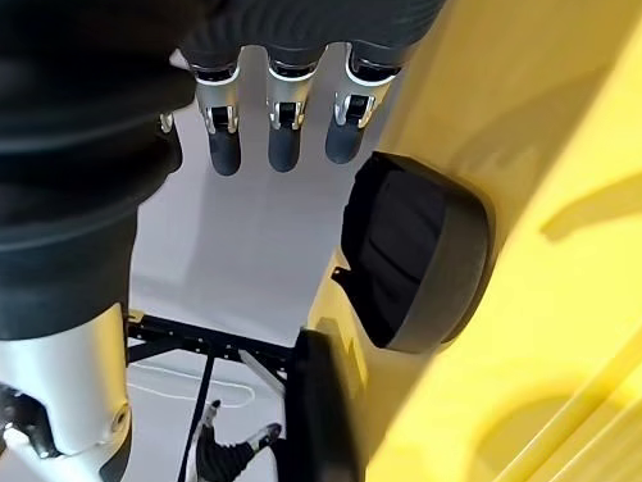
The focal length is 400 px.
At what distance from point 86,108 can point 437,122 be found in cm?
42.1

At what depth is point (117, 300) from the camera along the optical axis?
66 mm

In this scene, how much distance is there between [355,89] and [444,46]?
35.5 cm

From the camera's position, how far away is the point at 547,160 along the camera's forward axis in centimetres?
28.6

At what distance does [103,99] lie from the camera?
0.158 feet

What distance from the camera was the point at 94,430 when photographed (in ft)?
0.23

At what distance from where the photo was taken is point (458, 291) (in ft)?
1.02

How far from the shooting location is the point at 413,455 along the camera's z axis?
1.171 feet

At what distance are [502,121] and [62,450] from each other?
13.78 inches

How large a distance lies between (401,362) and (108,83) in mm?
392

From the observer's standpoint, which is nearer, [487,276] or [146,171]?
[146,171]

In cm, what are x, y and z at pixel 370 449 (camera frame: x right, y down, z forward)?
(4.9, 21.3, 42.8)

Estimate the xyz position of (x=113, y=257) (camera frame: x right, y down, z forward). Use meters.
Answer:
(-0.033, 0.003, 0.060)

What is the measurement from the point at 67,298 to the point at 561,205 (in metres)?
0.28

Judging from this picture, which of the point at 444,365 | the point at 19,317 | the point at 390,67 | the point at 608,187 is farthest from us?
the point at 444,365

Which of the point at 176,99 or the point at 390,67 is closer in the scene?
the point at 176,99

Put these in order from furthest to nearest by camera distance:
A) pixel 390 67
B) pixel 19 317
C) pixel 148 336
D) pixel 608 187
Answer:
pixel 148 336 → pixel 608 187 → pixel 390 67 → pixel 19 317

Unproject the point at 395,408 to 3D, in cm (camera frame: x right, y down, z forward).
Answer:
(6.9, 15.9, 40.0)

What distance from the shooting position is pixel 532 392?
0.26m

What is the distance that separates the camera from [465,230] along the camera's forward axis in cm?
30.8

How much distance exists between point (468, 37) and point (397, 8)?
1.219ft

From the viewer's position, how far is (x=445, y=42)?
44.4 centimetres

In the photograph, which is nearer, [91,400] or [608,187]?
[91,400]
